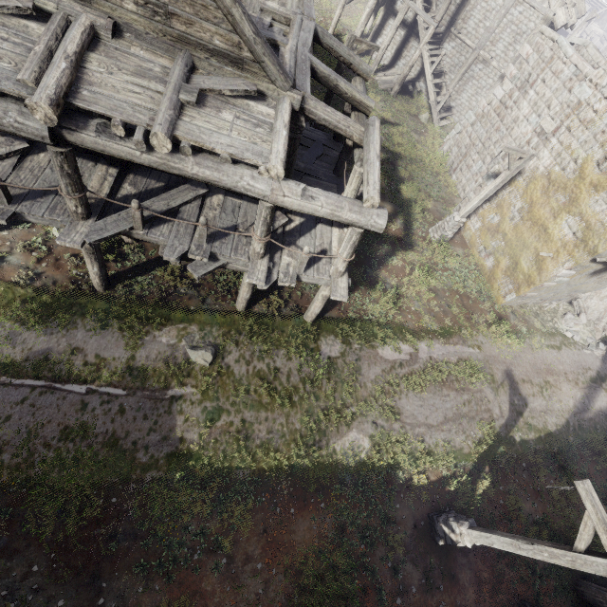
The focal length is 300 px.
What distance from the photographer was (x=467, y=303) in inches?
548

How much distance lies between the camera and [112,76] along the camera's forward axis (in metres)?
5.85

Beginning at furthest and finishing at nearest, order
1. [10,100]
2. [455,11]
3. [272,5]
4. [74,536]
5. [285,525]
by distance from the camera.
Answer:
[455,11] → [272,5] → [285,525] → [74,536] → [10,100]

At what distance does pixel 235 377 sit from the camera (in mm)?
9320

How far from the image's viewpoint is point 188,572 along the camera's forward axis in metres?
7.09

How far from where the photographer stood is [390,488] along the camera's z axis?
9.24 metres

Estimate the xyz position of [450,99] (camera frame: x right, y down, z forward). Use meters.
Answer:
(10.64, -14.84, 22.03)

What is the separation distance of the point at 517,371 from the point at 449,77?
68.2ft

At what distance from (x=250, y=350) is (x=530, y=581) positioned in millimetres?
11079

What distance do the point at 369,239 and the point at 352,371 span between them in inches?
266

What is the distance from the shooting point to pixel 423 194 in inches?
677

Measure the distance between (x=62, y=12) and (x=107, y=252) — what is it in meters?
6.07

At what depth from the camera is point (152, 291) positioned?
995 centimetres

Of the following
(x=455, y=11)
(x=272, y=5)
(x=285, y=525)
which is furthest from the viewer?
(x=455, y=11)

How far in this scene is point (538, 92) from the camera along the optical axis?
1402 centimetres

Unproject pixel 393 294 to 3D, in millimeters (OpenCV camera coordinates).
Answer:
(3802, -382, 12875)

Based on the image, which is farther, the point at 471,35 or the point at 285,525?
the point at 471,35

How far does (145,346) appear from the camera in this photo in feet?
29.2

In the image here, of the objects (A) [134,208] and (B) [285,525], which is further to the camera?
(B) [285,525]

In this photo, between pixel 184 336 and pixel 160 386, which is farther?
pixel 184 336

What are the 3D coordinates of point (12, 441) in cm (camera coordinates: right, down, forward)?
(-673, 320, 703)

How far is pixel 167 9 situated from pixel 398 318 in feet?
37.5

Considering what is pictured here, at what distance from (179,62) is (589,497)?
11846mm
